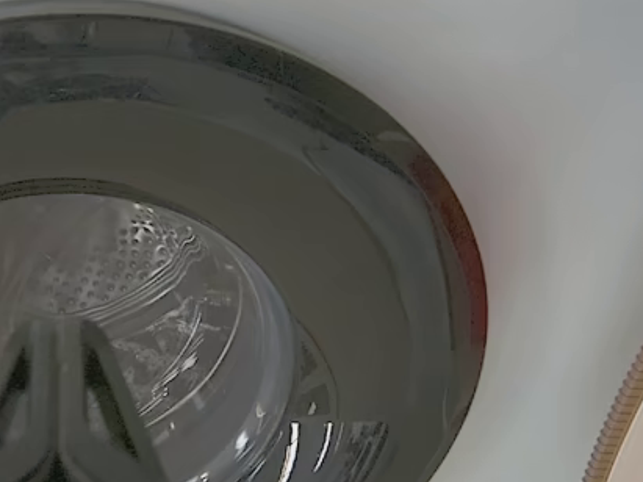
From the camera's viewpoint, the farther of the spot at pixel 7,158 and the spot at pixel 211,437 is the spot at pixel 211,437.
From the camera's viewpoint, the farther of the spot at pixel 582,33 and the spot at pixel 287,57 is the spot at pixel 582,33.
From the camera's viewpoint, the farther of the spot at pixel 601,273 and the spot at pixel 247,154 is the spot at pixel 601,273.
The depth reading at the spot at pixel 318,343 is 0.419 m.
